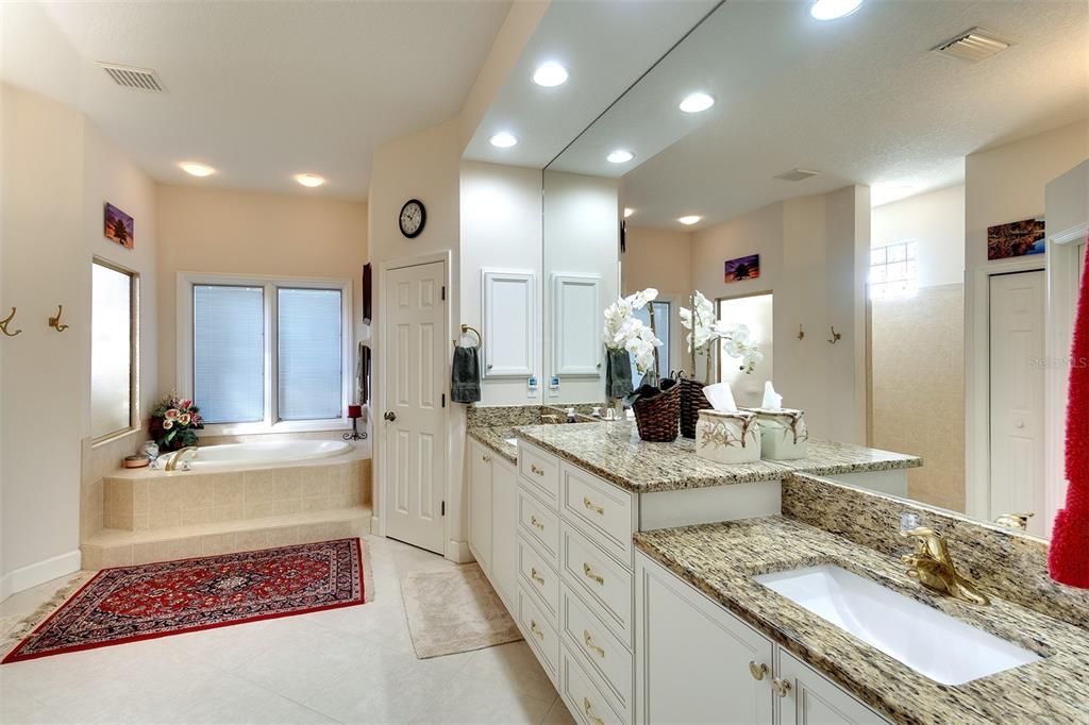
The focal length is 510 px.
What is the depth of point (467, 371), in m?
3.04
